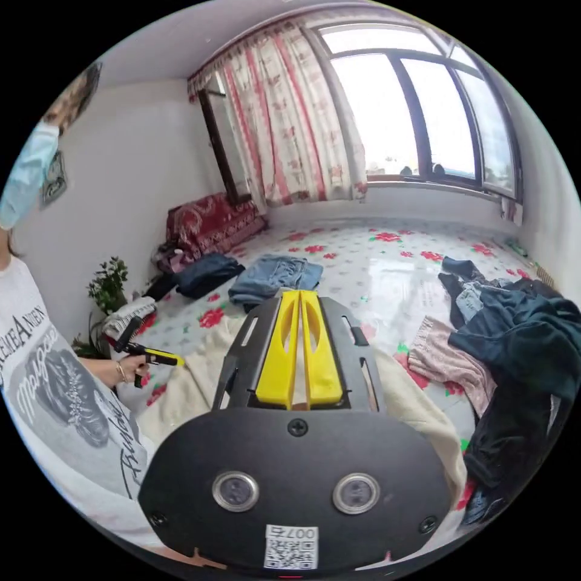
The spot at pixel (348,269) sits 90.1 centimetres from the camera.
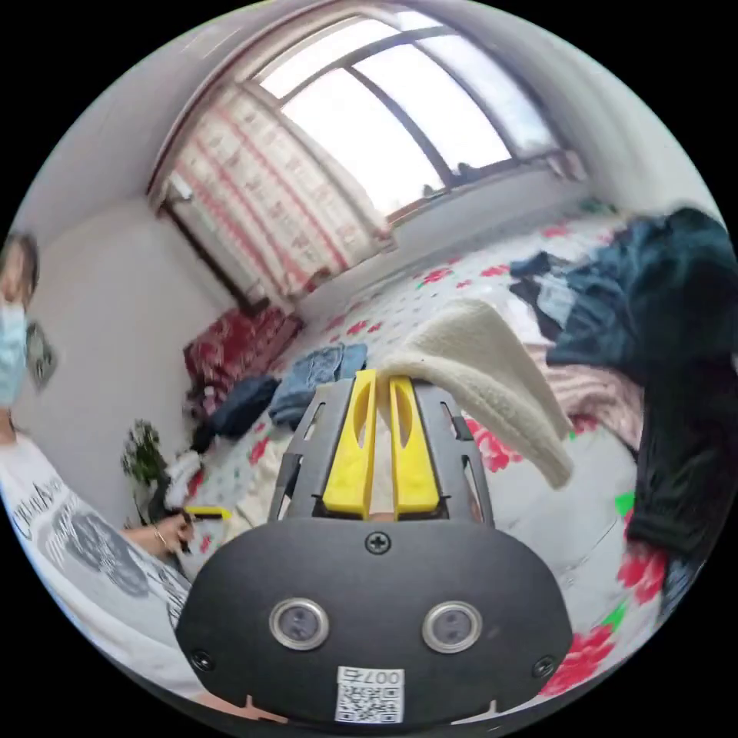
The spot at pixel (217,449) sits 106.8 centimetres from the camera.
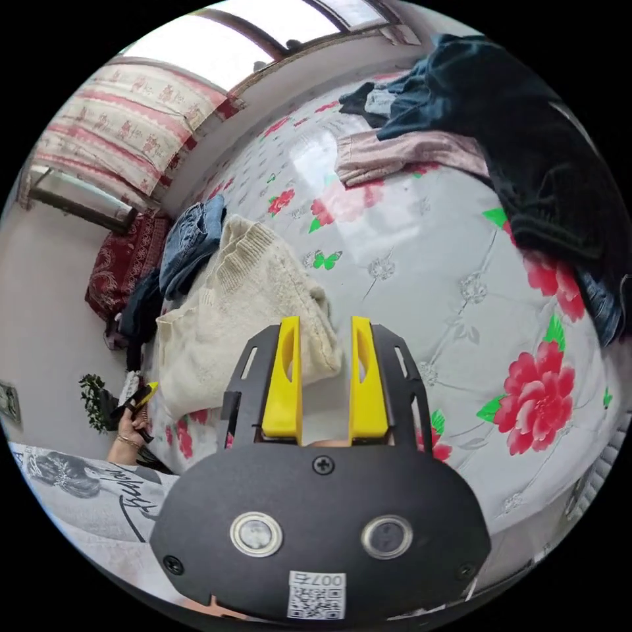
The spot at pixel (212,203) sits 60.0 centimetres from the camera.
